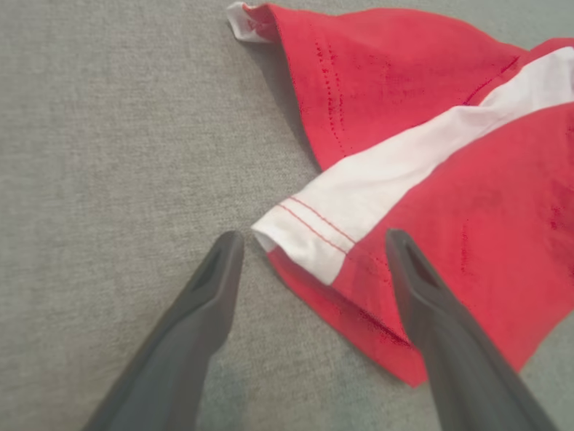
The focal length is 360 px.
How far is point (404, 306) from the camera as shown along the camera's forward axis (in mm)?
85

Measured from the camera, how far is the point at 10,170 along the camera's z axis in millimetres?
118

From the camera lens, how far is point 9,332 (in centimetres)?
10.2

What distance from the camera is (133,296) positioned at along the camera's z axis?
114mm

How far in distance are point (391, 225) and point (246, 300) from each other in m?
0.056

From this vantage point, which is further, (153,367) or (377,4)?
(377,4)

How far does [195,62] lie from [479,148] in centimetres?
12.6

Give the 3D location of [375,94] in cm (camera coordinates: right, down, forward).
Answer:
(3.8, -5.2, 15.0)

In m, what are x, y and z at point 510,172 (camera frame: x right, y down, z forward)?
(0.092, -0.018, 0.138)

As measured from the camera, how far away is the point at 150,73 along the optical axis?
14.7 cm

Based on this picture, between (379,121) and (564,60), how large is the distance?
0.414 ft

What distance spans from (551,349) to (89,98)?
0.740ft

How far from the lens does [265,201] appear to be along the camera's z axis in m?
0.138

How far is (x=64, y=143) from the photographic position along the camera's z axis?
12.6 centimetres

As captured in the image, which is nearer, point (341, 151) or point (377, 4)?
point (341, 151)

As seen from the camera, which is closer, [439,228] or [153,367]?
[153,367]

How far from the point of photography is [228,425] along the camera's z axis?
109mm

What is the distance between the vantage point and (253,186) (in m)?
0.139

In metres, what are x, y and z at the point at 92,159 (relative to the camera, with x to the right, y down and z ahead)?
(-0.065, -0.019, 0.126)

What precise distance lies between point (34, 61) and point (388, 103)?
138 mm

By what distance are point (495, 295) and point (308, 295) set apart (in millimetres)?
75

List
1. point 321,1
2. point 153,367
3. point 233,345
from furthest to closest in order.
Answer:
1. point 321,1
2. point 233,345
3. point 153,367

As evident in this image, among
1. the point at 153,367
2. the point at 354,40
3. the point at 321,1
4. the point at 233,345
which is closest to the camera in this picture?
the point at 153,367
